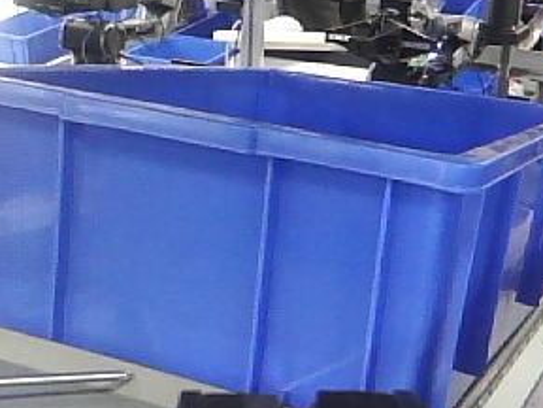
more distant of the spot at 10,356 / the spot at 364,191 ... The spot at 10,356.
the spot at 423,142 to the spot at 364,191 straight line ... 46cm.
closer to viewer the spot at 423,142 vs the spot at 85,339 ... The spot at 85,339.
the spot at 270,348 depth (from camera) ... 51cm.
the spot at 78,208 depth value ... 55cm.
